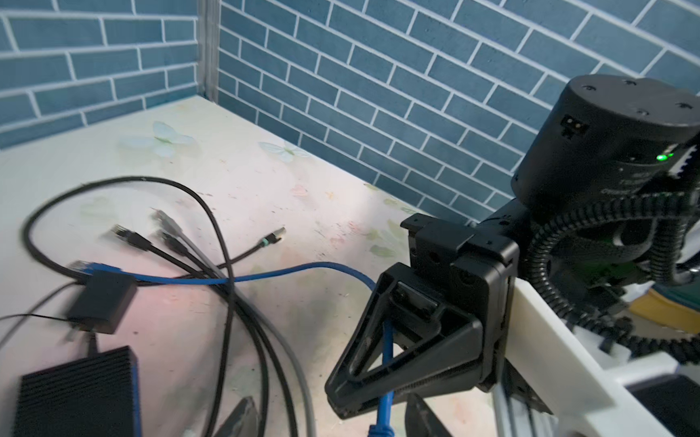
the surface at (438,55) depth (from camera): 22.6 inches
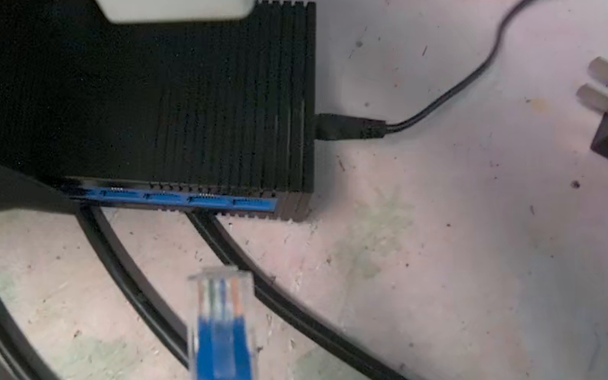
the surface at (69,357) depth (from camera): 6.4 inches
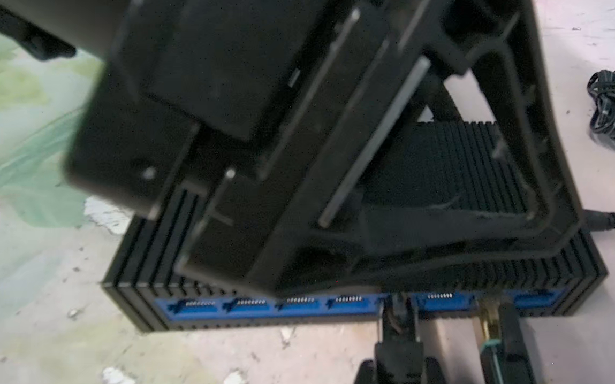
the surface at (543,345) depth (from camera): 4.2 inches
